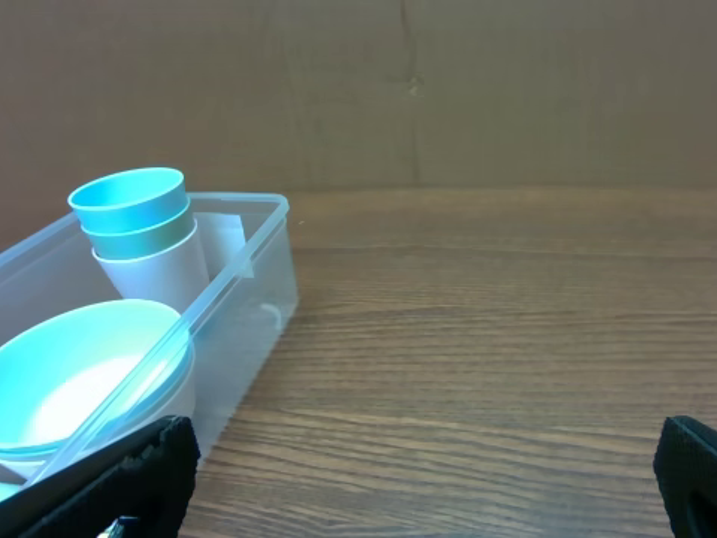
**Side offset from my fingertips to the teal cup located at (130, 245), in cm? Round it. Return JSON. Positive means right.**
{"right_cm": -21}

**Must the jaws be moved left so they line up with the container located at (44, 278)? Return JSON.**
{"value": true}

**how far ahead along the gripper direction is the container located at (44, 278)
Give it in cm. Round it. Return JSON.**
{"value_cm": 25}

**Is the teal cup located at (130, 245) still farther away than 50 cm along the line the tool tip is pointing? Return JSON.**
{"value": false}

